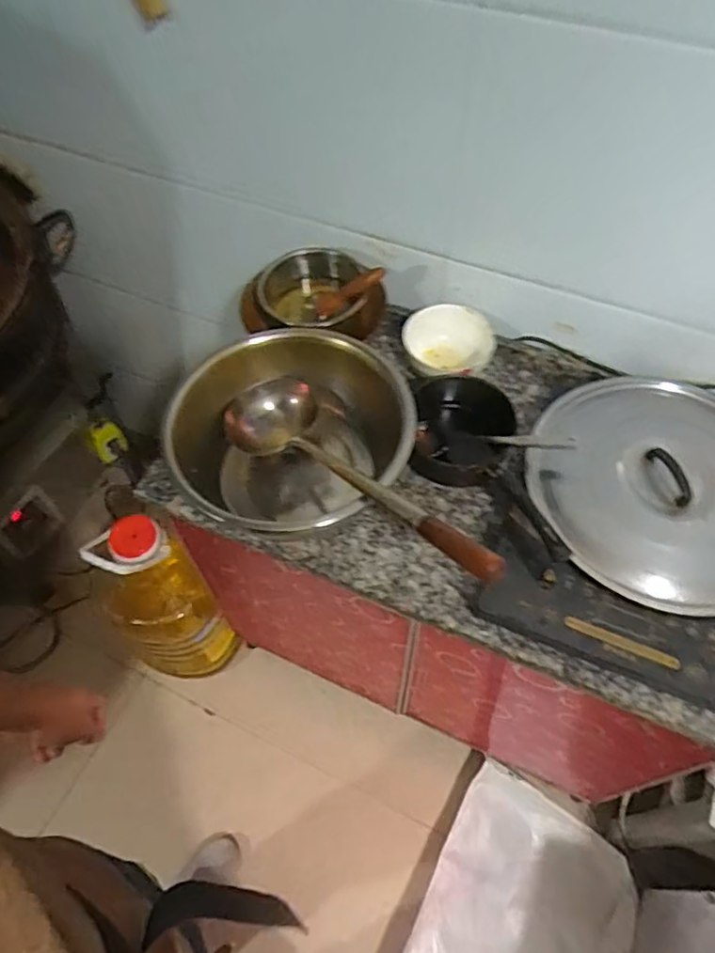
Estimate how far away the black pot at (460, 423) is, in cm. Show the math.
Edge pixels: (463, 376), (463, 487)
Actual size ≈ 14.8 cm
Size in the image = 487 - 376 = 111 px
Focal length ≈ 630 px
Depth = focal length · actual size / size in the image = 630 · 14.8 / 111 = 84.0 cm
